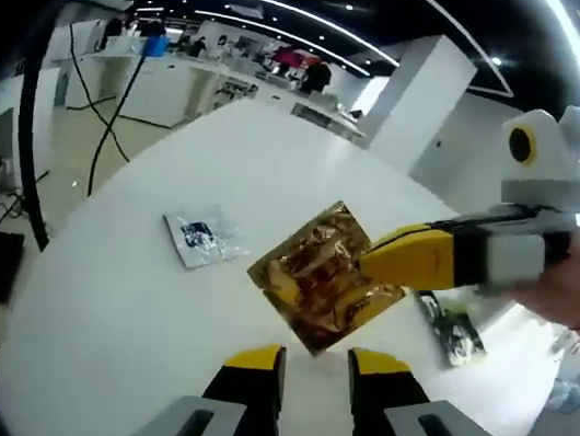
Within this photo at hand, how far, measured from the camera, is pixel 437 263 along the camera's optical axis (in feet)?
0.288

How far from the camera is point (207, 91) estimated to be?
2.715 metres

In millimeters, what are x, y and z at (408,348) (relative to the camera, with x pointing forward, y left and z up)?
(163, -104, -116)

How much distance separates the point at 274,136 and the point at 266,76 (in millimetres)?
3502

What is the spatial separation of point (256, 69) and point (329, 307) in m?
4.358

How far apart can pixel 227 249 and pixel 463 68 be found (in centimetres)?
325.7

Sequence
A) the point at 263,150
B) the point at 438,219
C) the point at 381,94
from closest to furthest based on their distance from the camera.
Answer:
the point at 263,150, the point at 438,219, the point at 381,94

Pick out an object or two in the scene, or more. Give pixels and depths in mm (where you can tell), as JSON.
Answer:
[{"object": "gold foil sachet", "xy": [320, 275], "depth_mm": 116}, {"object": "white table", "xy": [123, 319]}]

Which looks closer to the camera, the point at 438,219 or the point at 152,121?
the point at 438,219

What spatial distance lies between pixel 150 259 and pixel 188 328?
5.8 centimetres

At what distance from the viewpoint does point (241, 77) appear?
2138 mm

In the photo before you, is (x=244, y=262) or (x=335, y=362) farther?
(x=244, y=262)

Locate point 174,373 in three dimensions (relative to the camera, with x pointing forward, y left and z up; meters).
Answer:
(0.090, 0.064, -0.077)

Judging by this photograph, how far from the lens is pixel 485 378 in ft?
0.497

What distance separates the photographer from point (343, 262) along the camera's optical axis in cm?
11.6

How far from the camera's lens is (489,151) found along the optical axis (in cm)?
198.5

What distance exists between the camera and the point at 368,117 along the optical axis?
274.4cm

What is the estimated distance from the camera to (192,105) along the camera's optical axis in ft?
8.084
